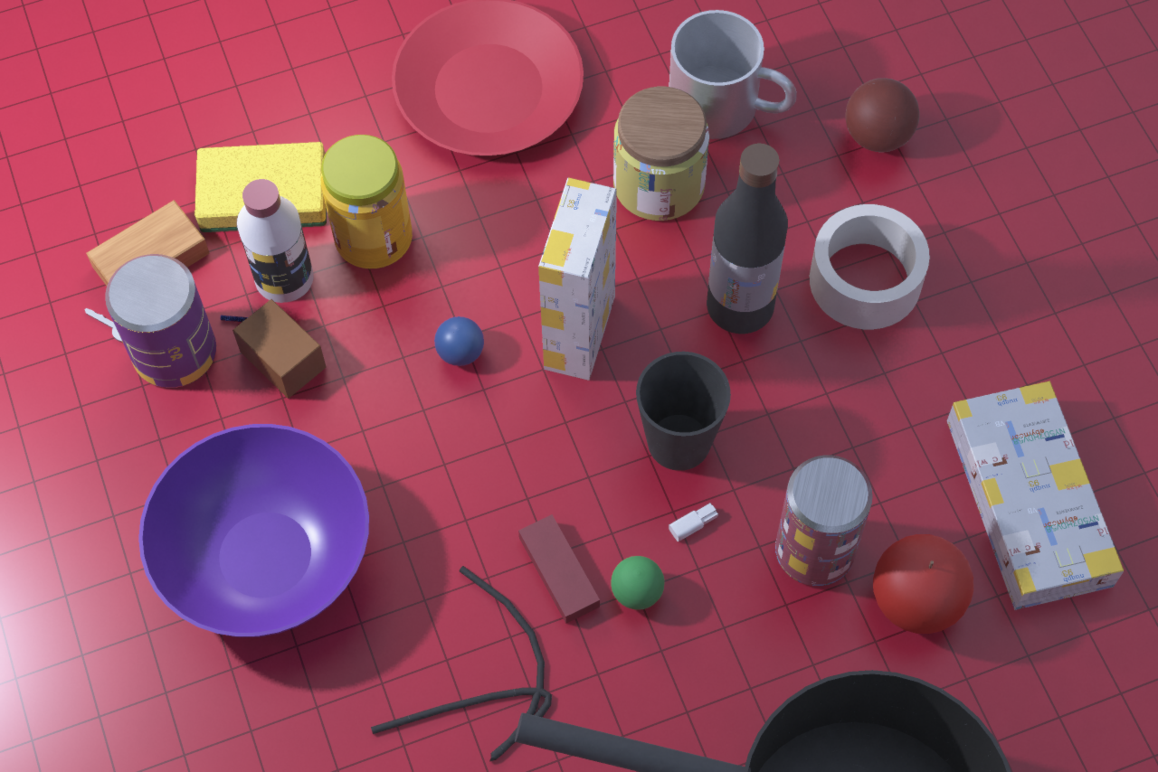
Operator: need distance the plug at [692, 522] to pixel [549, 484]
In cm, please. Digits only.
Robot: 13
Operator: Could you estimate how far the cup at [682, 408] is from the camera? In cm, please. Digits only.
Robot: 166
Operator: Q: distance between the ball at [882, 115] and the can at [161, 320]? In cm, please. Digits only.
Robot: 66
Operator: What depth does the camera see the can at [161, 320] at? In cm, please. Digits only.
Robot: 160
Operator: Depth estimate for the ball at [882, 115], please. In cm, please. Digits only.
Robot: 174
